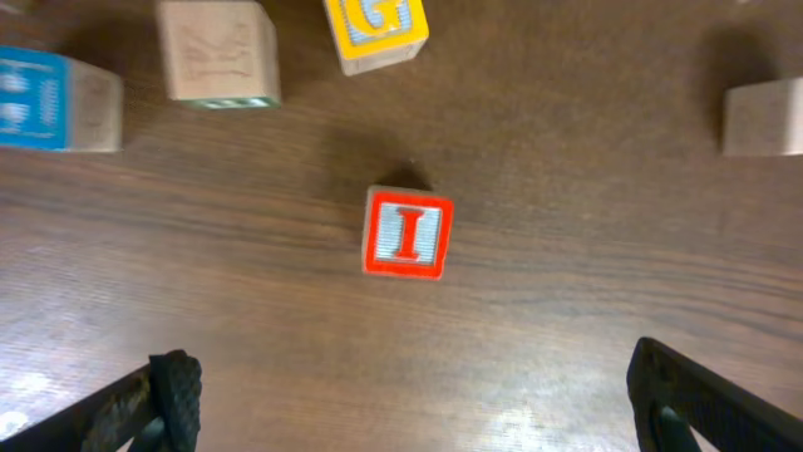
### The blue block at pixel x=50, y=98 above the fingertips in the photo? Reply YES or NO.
YES.

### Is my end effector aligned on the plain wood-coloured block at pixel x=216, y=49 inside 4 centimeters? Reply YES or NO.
NO

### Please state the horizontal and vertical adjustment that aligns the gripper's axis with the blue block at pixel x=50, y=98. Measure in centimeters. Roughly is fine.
The gripper should go 11 centimeters to the left and 5 centimeters up.

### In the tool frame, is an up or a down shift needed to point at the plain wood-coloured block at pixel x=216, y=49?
Move the gripper up.

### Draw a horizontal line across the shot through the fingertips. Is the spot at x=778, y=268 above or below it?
In the shot, the spot at x=778, y=268 is above the fingertips.

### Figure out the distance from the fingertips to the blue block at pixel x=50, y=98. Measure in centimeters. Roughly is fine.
About 14 centimeters straight-line.

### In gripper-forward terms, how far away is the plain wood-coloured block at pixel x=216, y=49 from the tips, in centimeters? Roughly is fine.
7 centimeters along the approach axis.

